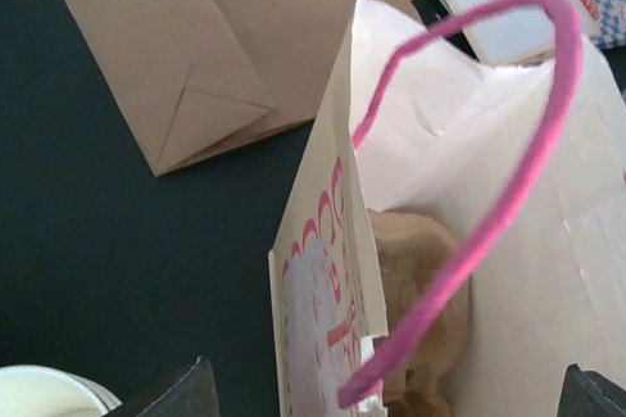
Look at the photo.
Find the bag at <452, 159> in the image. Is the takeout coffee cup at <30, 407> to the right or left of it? left
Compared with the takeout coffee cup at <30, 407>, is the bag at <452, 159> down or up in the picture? up
